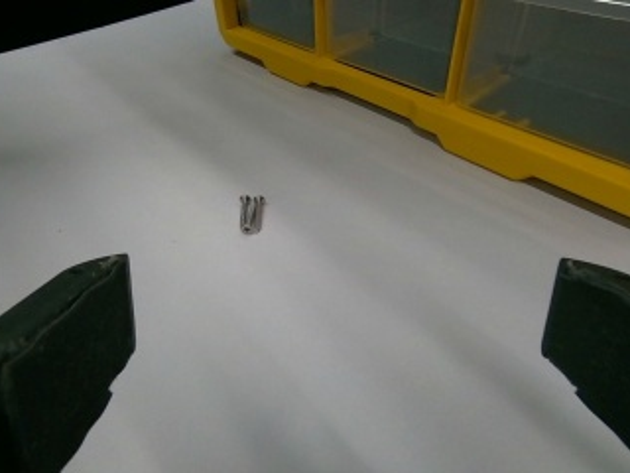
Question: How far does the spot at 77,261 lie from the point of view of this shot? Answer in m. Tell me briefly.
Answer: The camera is 0.227 m from the spot at 77,261.

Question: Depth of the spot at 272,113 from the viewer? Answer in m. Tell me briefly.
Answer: Somewhere near 0.331 m.

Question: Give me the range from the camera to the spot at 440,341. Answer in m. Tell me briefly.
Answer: 0.180 m from the camera.

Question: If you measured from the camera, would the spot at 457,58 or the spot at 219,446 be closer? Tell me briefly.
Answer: The spot at 219,446, I think.

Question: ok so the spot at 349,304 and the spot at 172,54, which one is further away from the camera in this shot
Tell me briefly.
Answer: It would be the spot at 172,54.

